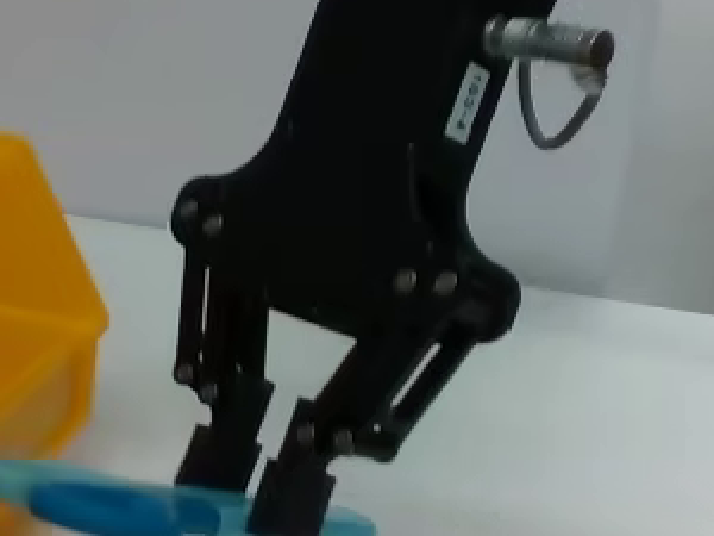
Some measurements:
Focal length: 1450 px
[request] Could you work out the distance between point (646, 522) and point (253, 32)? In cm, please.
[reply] Around 37.5 centimeters.
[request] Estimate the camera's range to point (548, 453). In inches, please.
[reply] The depth is 23.4 inches.
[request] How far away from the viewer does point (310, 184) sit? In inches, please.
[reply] 12.8 inches or so.
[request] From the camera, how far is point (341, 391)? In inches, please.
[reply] It's roughly 13.0 inches from the lens.
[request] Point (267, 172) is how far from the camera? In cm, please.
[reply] Its depth is about 33.0 centimeters.
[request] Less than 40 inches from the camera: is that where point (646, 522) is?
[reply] Yes
